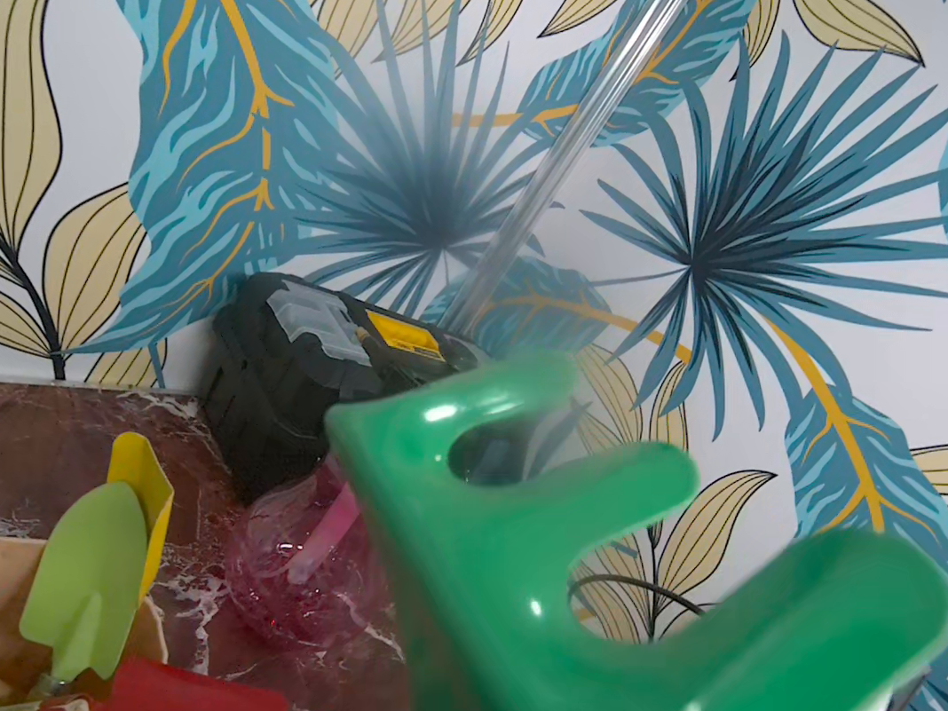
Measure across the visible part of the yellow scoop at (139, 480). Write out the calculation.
Actual span ≈ 6.8 cm
Opposite edges: (126, 432), (162, 558)
Apparent span = sqrt((162 - 126)^2 + (558 - 432)^2) = 131 px
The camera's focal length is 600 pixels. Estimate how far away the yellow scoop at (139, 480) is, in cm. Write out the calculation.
Distance = focal length * actual span / apparent span = 600 * 6.8 / 131 = 31.1 cm
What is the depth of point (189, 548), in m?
0.559
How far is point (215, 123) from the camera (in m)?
0.575
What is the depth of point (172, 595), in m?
0.513
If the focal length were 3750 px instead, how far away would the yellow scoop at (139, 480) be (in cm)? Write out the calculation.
Distance = focal length * actual span / apparent span = 3750 * 6.8 / 131 = 194.7 cm
